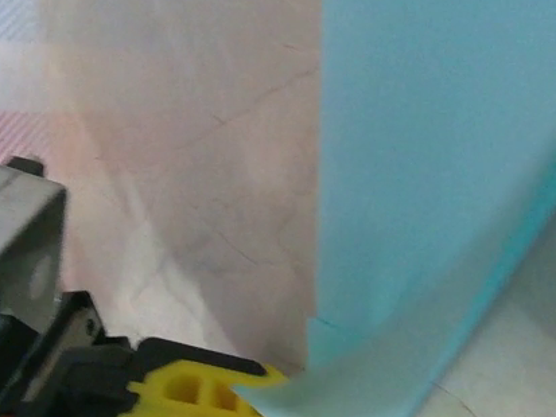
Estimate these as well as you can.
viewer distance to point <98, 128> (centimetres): 30.2
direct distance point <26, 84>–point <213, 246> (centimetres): 32.5
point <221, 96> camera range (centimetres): 18.9
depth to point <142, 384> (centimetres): 13.9
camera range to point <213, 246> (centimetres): 20.5
